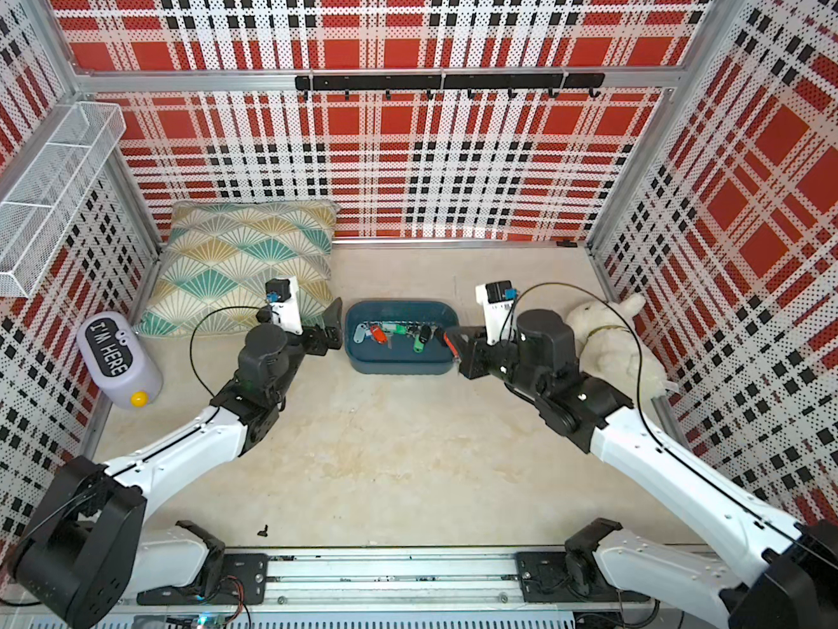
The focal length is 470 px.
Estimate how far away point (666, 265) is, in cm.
101.0
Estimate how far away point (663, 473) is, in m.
0.481
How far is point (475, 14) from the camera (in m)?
0.842
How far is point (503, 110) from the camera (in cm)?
99.8
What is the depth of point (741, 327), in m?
0.811
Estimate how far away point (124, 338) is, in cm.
92.3
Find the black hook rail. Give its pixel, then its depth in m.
(553, 82), 0.901 m
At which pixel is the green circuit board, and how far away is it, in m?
(198, 625), 0.703 m
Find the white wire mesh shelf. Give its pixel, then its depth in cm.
(9, 251), 70.3 cm
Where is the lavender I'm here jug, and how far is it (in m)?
(124, 372), 0.876 m
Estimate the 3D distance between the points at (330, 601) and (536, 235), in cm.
98.3
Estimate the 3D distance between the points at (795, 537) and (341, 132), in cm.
95.1
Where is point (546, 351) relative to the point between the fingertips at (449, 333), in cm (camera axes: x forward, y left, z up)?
-20.8, -8.1, -0.3
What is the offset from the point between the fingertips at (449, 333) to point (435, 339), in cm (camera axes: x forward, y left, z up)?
25.6, -1.9, -3.9
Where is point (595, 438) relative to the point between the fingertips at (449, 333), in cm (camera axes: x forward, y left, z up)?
-25.0, -12.0, -9.8
